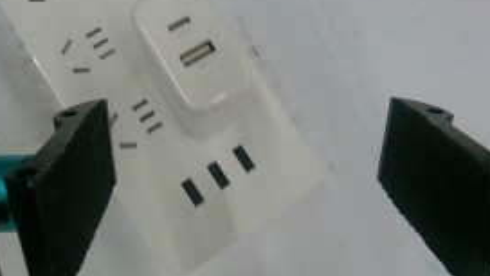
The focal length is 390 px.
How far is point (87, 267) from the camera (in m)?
0.20
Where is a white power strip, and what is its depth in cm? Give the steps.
Location: (132, 92)
Edges: (67, 105), (211, 7)
Size in pixels = sqrt((211 - 67)^2 + (105 - 7)^2) = 174 px
Real size: about 8.3 cm
Distance = focal length * real size / size in pixels = 390 * 8.3 / 174 = 18.6 cm
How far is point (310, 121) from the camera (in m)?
0.22
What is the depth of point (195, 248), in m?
0.17
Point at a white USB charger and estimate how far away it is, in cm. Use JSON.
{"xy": [191, 60], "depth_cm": 18.6}
